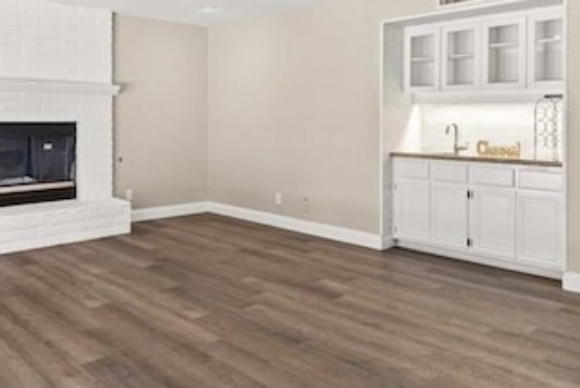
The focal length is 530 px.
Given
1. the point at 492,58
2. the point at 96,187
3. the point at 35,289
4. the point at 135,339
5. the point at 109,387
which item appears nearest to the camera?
the point at 109,387

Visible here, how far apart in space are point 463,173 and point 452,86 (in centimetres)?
88

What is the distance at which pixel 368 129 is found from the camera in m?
5.47

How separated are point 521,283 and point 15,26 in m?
5.25

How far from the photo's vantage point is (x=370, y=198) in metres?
5.54

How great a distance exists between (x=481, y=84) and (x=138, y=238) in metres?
3.70

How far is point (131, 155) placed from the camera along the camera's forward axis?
6425mm

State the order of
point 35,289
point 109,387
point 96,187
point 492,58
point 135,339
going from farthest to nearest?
point 96,187, point 492,58, point 35,289, point 135,339, point 109,387

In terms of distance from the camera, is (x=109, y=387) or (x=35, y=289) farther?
(x=35, y=289)

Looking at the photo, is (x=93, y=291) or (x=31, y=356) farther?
(x=93, y=291)

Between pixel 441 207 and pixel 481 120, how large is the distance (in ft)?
3.40

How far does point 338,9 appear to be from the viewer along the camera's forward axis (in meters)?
5.58

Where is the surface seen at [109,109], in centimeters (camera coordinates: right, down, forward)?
(-214, -99, 602)

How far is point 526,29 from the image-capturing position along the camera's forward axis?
473 cm

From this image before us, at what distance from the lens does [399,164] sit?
541cm

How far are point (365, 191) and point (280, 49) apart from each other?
1.97 m

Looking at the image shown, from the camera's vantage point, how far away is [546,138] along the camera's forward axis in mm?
5121

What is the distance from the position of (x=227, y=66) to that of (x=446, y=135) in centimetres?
287

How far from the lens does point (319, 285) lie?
4270 millimetres

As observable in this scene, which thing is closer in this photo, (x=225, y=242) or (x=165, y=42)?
(x=225, y=242)

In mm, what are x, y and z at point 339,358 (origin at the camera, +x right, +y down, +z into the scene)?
(243, 854, 3038)

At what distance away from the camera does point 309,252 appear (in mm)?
5266

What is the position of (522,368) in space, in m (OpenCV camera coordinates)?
(1.16, 0.86, 3.03)
